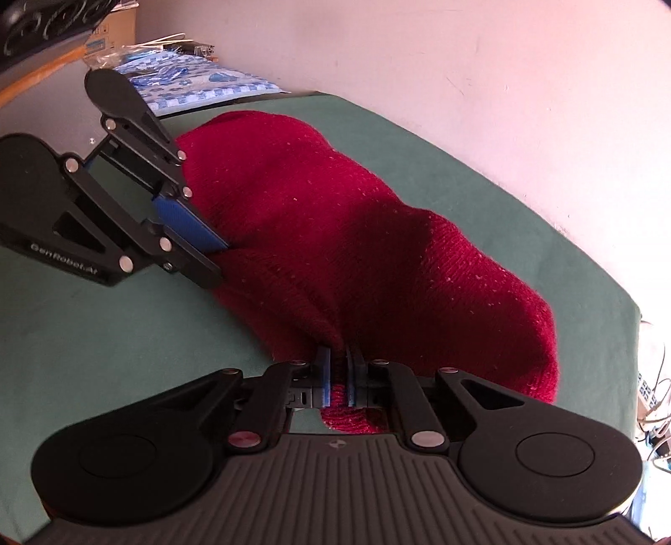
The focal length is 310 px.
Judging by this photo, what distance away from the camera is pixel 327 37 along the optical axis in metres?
0.547

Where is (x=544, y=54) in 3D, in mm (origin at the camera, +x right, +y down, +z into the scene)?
(308, -339, 304)

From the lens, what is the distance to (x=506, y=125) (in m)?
0.407

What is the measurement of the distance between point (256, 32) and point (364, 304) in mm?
883

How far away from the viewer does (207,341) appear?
16.7 cm

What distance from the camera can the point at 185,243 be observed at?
0.528 ft

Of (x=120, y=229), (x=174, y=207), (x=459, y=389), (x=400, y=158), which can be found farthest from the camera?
(x=400, y=158)

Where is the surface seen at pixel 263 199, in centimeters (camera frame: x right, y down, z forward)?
(-4.6, -4.8, 18.0)

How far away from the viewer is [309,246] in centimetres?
16.4

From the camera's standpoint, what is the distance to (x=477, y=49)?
1.241 ft

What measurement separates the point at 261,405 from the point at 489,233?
307 mm

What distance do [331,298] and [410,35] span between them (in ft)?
1.830

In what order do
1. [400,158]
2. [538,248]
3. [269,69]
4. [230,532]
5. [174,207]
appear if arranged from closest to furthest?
[230,532] → [174,207] → [538,248] → [400,158] → [269,69]

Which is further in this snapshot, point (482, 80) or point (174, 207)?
point (482, 80)

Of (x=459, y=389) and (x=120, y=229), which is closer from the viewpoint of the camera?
(x=459, y=389)

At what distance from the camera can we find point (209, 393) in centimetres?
7.6

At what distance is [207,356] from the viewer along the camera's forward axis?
0.527ft

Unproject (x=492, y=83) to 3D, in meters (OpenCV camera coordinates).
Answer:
(0.246, -0.315, 0.390)

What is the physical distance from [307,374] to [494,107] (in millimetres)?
505

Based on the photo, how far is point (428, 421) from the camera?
66mm

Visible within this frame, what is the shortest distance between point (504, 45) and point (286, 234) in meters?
0.484

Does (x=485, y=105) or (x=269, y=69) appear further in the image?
(x=269, y=69)

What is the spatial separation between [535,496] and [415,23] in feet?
2.113
